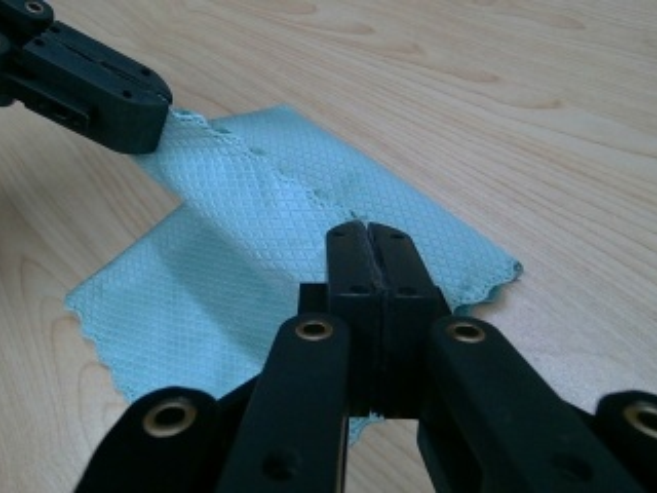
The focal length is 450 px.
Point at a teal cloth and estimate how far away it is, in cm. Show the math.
Location: (185, 307)
Opposite edges: (65, 300), (399, 179)
Apparent span = sqrt((399 - 65)^2 + (300 - 179)^2) = 355 px
Physical span: about 14.5 cm
Depth = focal length * physical span / apparent span = 450 * 14.5 / 355 = 18.4 cm
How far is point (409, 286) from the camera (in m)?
0.080
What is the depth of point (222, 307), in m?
0.176
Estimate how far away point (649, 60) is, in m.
0.208
